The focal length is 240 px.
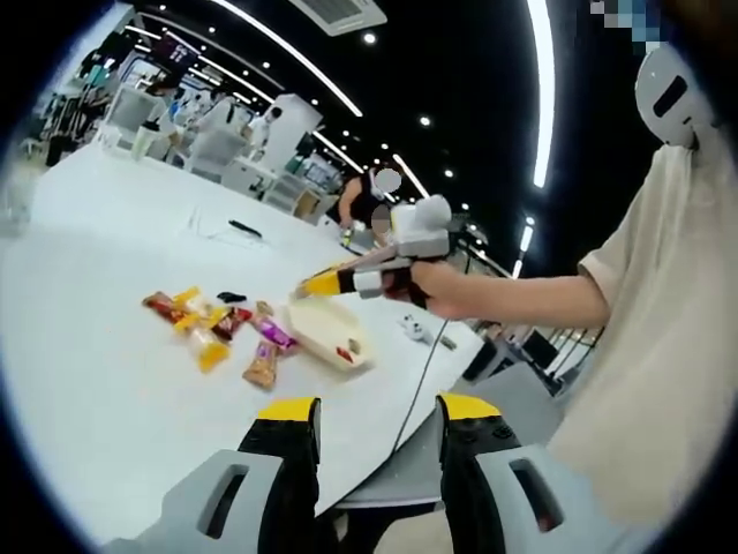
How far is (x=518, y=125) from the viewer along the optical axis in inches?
82.87

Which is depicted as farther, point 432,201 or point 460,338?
point 460,338

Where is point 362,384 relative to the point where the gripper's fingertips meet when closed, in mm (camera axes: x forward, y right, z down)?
(281, -16, 129)

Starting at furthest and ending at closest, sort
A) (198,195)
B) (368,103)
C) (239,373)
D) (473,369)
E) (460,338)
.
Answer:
(368,103) → (473,369) → (460,338) → (198,195) → (239,373)

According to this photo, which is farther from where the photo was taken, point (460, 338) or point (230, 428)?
point (460, 338)

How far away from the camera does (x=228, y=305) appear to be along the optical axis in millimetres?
347

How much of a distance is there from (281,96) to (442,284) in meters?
6.210

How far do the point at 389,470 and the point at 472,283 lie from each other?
0.902ft

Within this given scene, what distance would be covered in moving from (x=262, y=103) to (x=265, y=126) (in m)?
2.544

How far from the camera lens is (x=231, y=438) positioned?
17.5 cm

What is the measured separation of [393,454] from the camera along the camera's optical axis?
29.3cm

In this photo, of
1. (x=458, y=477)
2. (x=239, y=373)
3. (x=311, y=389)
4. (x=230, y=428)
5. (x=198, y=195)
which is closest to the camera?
(x=458, y=477)

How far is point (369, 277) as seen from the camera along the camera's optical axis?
286 mm

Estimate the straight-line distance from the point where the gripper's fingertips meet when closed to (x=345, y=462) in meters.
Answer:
0.201

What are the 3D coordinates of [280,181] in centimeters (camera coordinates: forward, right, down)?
(286.4, -121.6, -132.3)

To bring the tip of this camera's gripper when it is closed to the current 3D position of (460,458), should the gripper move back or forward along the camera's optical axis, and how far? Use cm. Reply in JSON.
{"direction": "back", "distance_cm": 6.7}

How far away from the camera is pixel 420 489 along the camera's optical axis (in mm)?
240

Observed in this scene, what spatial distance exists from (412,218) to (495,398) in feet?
1.311

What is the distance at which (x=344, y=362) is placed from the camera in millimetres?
393

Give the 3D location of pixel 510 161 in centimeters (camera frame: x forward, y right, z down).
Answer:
(285.4, 199.8, -177.6)

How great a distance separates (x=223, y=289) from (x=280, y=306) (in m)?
0.125

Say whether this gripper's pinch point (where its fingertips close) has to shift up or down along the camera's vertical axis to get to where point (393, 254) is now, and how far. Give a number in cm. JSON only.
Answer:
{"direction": "up", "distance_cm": 8.6}

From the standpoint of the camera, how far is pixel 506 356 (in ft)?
8.955

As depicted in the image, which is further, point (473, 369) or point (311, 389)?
point (473, 369)

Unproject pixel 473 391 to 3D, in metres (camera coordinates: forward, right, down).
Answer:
(0.504, 0.236, 0.257)

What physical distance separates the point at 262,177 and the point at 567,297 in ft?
11.225

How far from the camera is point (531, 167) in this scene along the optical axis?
263.2 centimetres
